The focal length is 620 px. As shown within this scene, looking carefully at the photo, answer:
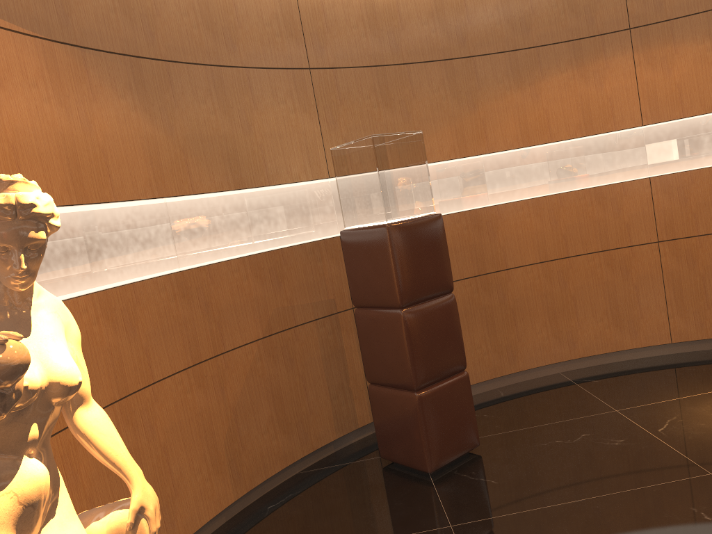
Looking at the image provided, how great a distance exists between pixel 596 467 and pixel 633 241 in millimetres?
2214

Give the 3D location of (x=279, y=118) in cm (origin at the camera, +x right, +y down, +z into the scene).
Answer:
(-50, -96, 400)

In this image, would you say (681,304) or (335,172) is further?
(681,304)

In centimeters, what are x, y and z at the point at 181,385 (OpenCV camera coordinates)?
(-92, 63, 326)

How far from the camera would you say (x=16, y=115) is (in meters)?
2.54

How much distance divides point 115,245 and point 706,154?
4307mm

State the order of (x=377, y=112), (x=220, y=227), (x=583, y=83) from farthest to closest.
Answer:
1. (x=583, y=83)
2. (x=377, y=112)
3. (x=220, y=227)

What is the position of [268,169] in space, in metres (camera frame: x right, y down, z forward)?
(-0.55, -0.62, 3.92)

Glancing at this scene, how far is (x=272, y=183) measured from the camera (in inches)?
155

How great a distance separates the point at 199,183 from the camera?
351 cm

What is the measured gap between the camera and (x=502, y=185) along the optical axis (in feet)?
15.8

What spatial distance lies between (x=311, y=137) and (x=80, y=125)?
1.64 meters

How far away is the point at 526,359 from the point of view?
4.95m

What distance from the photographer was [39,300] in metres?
1.60

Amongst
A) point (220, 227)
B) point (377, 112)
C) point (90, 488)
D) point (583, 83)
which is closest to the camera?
point (90, 488)

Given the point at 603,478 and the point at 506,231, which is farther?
the point at 506,231

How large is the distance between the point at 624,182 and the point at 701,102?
31.3 inches

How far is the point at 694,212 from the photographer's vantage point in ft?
15.8

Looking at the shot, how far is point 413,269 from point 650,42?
113 inches

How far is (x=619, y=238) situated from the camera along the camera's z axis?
4.92m

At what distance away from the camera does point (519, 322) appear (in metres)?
4.92

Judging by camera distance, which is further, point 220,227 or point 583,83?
point 583,83

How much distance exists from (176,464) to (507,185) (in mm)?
3158
